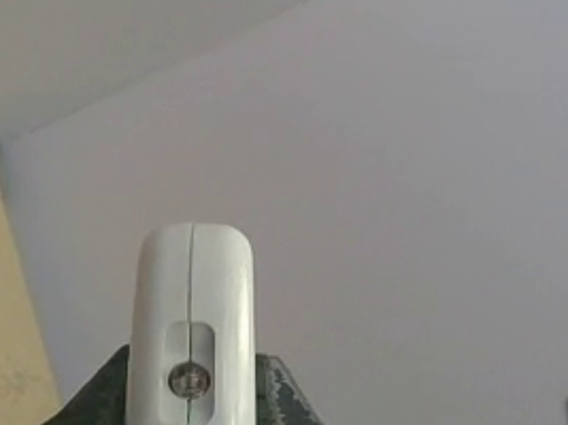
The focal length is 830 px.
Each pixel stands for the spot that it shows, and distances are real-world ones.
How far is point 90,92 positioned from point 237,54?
0.521 ft

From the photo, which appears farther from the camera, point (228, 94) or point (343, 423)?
point (228, 94)

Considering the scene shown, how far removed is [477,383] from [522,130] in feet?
0.787

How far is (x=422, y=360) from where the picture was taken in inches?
29.11

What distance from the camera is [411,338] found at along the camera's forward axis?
0.747 meters

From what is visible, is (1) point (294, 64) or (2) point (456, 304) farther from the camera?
(1) point (294, 64)

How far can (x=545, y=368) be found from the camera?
2.350 ft

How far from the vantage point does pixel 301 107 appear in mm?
840

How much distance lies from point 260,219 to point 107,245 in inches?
6.30

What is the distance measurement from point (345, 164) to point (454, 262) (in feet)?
0.465

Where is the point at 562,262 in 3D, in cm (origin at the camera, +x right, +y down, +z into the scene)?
(24.6, 4.4, 74.1)

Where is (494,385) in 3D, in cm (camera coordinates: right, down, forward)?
(18.2, 15.0, 72.1)

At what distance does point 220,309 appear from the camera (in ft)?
0.361

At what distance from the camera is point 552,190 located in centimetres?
76.3

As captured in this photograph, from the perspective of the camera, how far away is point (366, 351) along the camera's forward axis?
751mm

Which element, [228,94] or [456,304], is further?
[228,94]

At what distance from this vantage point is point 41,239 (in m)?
0.851

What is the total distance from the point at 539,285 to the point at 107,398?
672 millimetres

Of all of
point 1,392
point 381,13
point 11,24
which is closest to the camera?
point 1,392

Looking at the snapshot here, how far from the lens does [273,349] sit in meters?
0.768

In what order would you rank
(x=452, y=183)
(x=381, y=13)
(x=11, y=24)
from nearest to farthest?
1. (x=11, y=24)
2. (x=452, y=183)
3. (x=381, y=13)

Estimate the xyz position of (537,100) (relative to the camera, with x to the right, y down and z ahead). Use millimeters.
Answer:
(238, -105, 792)

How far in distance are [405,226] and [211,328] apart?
0.682 metres
